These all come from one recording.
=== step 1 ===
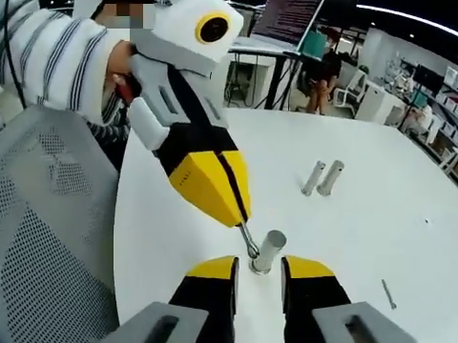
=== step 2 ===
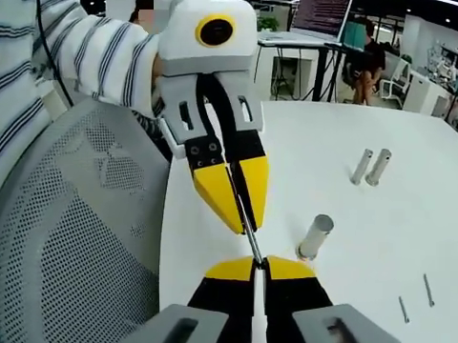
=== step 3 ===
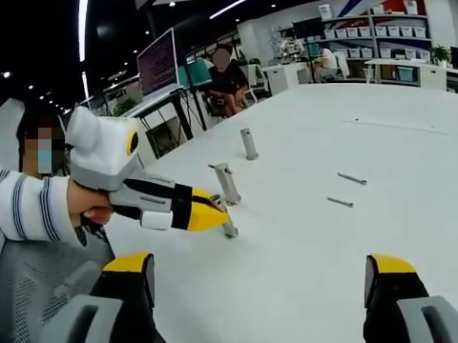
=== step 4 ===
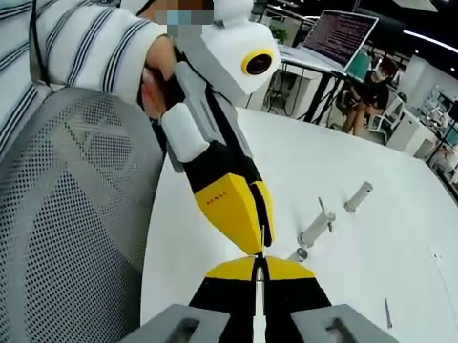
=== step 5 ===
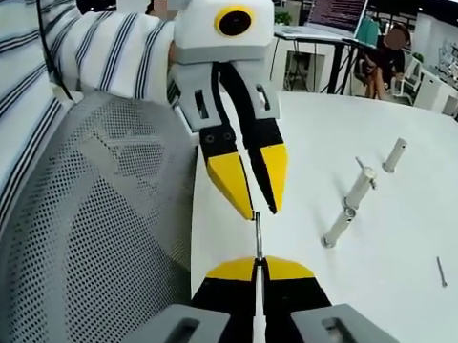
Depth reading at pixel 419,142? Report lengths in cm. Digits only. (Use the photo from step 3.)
27.3
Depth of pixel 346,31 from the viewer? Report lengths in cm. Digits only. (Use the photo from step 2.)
122.6
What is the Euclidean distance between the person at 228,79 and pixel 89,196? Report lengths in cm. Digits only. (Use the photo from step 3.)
225.0
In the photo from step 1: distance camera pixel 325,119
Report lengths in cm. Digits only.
60.6
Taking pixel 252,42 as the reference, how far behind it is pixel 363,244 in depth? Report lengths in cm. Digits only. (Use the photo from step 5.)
6.2
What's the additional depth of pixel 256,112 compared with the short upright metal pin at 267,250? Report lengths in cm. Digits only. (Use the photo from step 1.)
36.6
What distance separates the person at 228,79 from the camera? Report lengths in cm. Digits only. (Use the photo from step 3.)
214.2
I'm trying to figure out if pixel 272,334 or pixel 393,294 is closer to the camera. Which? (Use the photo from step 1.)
pixel 272,334
